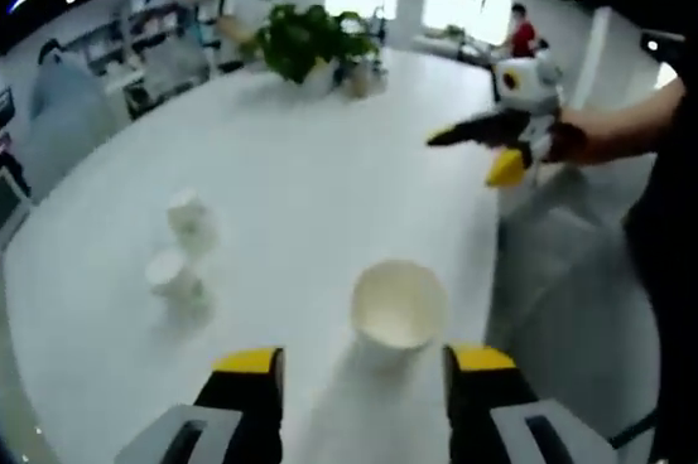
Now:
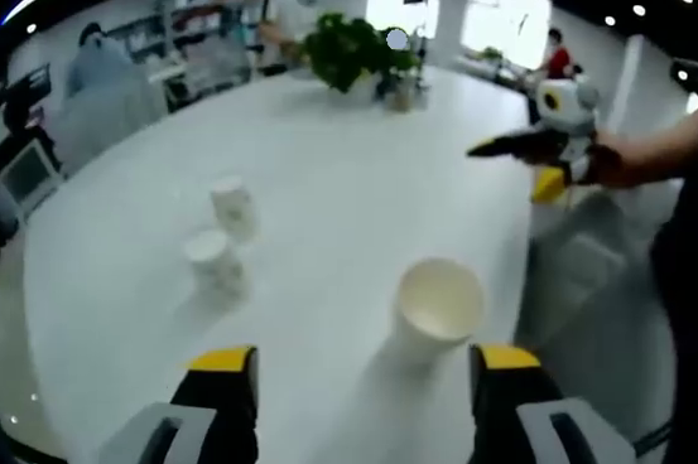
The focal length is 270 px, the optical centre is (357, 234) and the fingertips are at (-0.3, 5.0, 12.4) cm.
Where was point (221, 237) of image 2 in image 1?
[178, 256]
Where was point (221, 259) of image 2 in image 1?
[180, 278]
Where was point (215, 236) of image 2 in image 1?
[172, 255]
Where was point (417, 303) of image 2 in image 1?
[375, 310]
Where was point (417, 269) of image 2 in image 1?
[372, 274]
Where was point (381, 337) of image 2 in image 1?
[346, 342]
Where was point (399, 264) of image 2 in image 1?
[359, 264]
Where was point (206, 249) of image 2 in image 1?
[164, 270]
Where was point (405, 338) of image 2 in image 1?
[368, 346]
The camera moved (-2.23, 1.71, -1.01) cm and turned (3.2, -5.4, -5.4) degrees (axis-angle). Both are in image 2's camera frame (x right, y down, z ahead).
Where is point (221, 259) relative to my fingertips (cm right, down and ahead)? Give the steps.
Same point in image 1: (180, 278)
Lens distortion: too large to triangulate
Depth by eye ~ 23.5 cm
Right of the camera ~ -13.1 cm
Down from the camera ~ 2.4 cm
From the fingertips = (right, down, depth) - fingertips = (-13.1, 2.4, 23.5) - (-0.3, 5.0, 12.4) = (-12.8, -2.6, 11.1) cm
Between the fingers? no
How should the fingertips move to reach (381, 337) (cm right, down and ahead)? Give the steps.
Same point in image 1: (346, 342)
Lens distortion: small
Without the rotation = (346, 342) rotated by (-3.2, 5.4, 5.4) degrees = (360, 359)
Parallax in y = 359 - 337 = 22 px
Pixels from centre = 359 - 234 = 125 px
Depth = (focal length * move down - pixels from centre * move ahead) / parallax = (270 * 1.71 - 125 * (-1.01)) / 22 = (461.7 - (-126.25)) / 22 = 587.95 / 22 = 26.7 cm
Right of the camera ~ 2.5 cm
Down from the camera ~ 10.8 cm
From the fingertips = (right, down, depth) - fingertips = (2.5, 10.8, 26.7) - (-0.3, 5.0, 12.4) = (2.8, 5.8, 14.3) cm
Between the fingers? no
